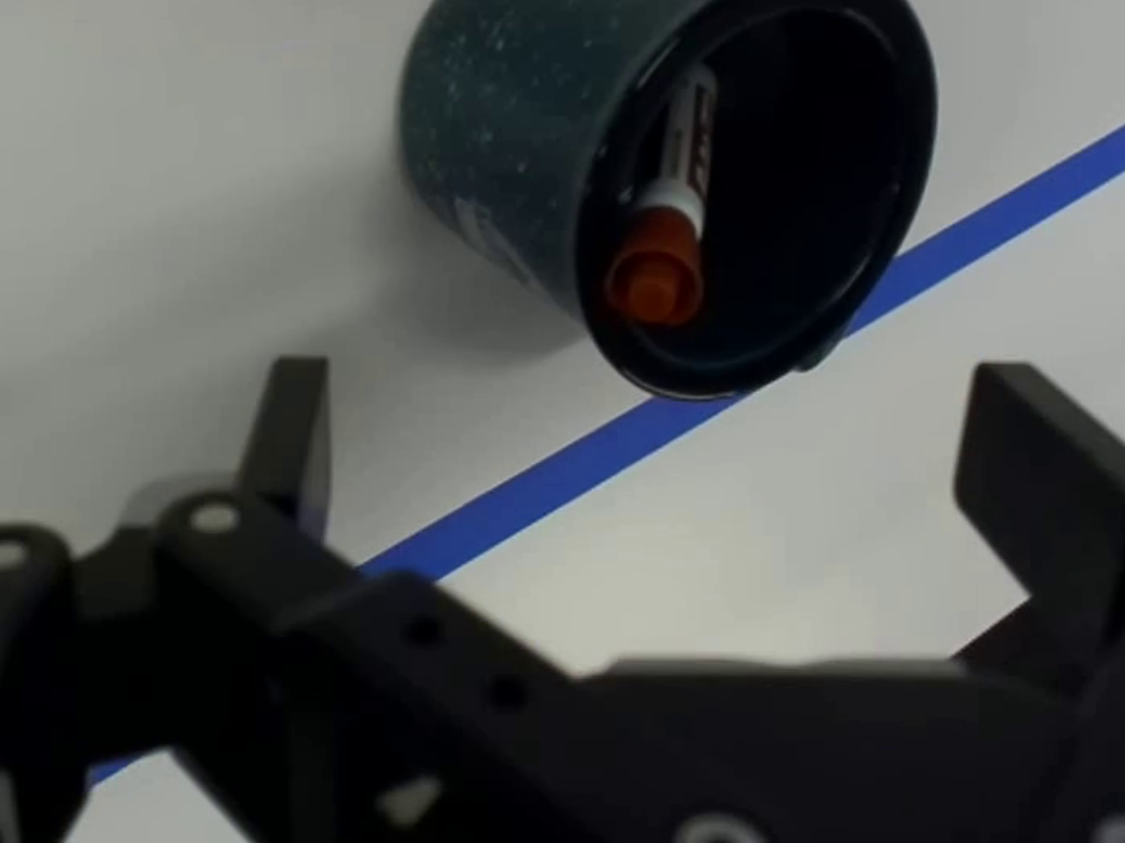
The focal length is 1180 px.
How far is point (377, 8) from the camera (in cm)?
29.7
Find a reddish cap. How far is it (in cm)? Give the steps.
Location: (650, 281)
Edges: (611, 267), (698, 267)
Apparent span = 698 − 611 = 87 px
Physical span ≈ 1.7 cm
Depth = focal length × physical span / apparent span = 1180 × 1.7 / 87 = 23.1 cm
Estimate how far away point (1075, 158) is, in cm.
46.0
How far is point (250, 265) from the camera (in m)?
0.31
